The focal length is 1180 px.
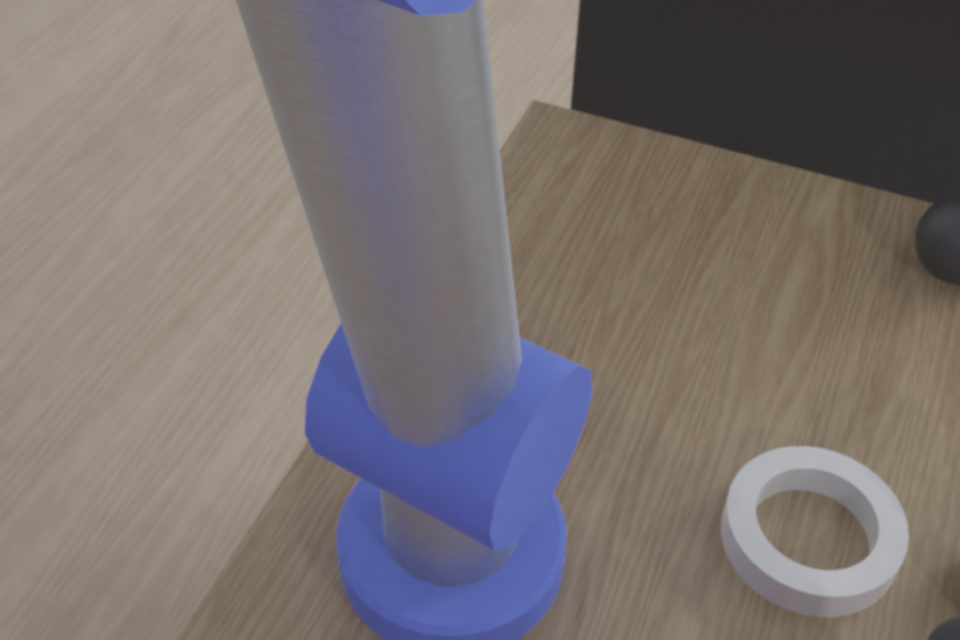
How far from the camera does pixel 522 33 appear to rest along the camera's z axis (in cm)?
256.5

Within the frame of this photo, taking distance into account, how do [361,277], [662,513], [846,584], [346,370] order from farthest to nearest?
[662,513], [846,584], [346,370], [361,277]

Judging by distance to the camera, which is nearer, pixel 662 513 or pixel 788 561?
pixel 788 561

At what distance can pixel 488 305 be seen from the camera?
509mm

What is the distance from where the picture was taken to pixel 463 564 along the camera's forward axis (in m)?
0.673

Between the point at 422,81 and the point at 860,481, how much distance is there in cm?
48.9

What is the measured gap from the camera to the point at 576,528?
0.759m

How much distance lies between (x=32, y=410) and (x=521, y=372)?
143.8 cm

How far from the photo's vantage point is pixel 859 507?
2.496 ft

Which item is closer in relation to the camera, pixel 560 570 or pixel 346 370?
pixel 346 370

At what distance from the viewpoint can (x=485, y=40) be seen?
415mm

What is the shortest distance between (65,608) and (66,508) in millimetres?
166

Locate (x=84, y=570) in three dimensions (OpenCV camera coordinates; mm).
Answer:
(-548, 347, 1637)

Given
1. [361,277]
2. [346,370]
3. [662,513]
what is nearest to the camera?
[361,277]

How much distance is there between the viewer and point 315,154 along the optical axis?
16.41 inches

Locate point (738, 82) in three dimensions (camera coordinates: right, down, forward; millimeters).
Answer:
(253, -233, 1158)

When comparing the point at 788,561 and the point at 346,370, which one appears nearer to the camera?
the point at 346,370

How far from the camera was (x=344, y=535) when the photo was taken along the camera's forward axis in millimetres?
712

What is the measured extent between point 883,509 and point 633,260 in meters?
0.284

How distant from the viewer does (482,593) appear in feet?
2.251

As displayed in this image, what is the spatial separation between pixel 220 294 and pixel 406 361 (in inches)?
60.86

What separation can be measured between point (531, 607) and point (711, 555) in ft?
0.436

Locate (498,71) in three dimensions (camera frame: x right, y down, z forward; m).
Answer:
(0.039, -0.519, 2.466)
